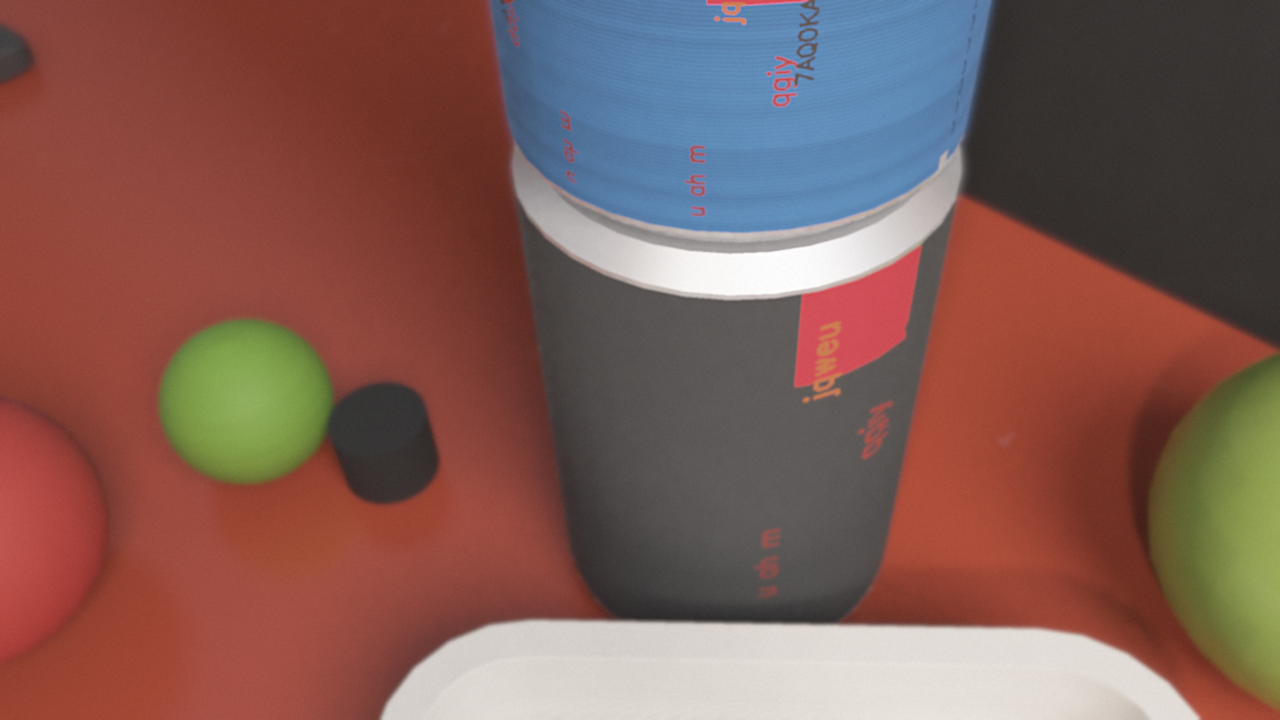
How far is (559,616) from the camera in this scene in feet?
0.79

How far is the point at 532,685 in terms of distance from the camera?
204 mm

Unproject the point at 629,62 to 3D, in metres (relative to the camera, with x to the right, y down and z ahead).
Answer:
(-0.001, -0.037, 0.137)

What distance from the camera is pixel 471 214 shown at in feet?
1.13

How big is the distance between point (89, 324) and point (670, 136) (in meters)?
0.24

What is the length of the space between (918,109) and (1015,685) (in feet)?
0.36

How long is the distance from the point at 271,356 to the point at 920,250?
0.507ft

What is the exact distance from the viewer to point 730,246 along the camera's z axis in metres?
0.16

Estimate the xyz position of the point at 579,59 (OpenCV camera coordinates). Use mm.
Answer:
(-8, -39, 141)

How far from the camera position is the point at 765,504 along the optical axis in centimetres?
19.1

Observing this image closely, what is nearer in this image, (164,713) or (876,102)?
(876,102)

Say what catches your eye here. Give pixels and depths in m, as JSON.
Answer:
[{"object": "ball", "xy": [245, 401], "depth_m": 0.246}, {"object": "can", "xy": [731, 402], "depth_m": 0.172}]

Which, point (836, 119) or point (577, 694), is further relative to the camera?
point (577, 694)

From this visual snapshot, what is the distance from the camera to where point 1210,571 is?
196mm

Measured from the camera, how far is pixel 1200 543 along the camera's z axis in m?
0.20

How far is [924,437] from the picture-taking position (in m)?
0.27

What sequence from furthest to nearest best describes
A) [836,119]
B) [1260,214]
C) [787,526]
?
[1260,214] → [787,526] → [836,119]

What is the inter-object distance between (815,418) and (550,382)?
0.05 metres
